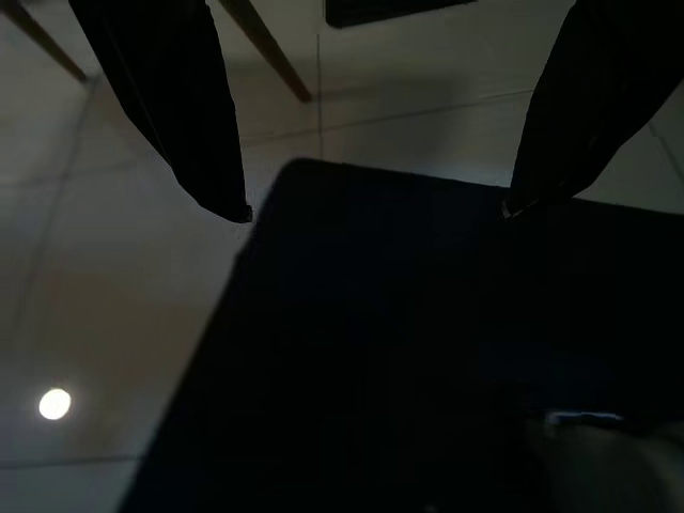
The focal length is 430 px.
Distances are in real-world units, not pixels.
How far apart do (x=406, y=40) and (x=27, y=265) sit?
0.882m

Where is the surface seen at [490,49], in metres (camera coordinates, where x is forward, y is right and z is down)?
(0.842, 0.288, -0.394)

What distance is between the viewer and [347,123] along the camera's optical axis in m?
0.866

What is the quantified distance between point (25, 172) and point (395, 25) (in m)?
0.856

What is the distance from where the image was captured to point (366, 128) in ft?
2.810

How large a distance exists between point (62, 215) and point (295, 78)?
54.0 centimetres

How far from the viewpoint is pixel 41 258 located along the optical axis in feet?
2.771

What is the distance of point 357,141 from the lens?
853mm

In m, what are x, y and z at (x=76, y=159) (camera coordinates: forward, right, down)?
(0.911, -0.563, -0.194)

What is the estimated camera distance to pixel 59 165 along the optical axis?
0.914 meters

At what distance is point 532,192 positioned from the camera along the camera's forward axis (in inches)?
3.83

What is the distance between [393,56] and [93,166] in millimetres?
659

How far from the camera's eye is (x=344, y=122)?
0.868m

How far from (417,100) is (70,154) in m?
0.736

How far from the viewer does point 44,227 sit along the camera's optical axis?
86.8 centimetres

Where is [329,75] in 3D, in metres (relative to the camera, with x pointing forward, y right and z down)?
(0.903, -0.027, -0.368)

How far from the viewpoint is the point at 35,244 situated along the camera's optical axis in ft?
2.818

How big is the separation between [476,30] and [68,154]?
0.883 metres
